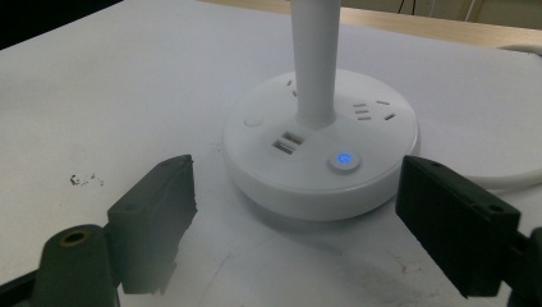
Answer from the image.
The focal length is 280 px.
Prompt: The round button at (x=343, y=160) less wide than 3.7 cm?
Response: Yep

